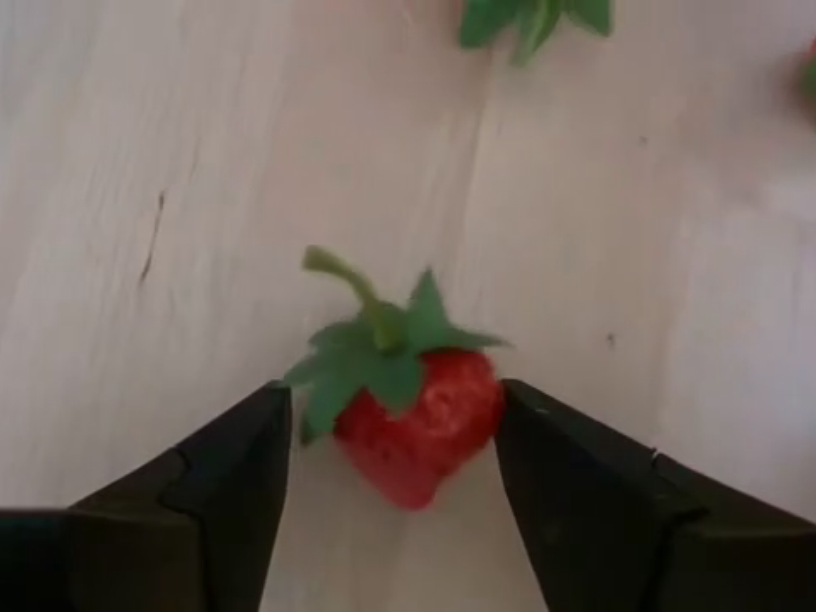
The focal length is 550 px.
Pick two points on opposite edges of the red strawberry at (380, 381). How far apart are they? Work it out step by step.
Physical span ~ 3.9 cm
Edges: (297, 364), (502, 407)
Span in the image = sqrt((502 - 297)**2 + (407 - 364)**2) = 209 px
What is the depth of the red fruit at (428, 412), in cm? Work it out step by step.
Physical span ~ 3.0 cm
Edges: (365, 476), (484, 357)
Span in the image = sqrt((484 - 365)**2 + (476 - 357)**2) = 168 px
Depth = focal length * physical span / span in the image = 550 * 3.0 / 168 = 9.8 cm
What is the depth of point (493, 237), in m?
0.118
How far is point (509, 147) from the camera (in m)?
0.122
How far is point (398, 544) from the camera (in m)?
0.106
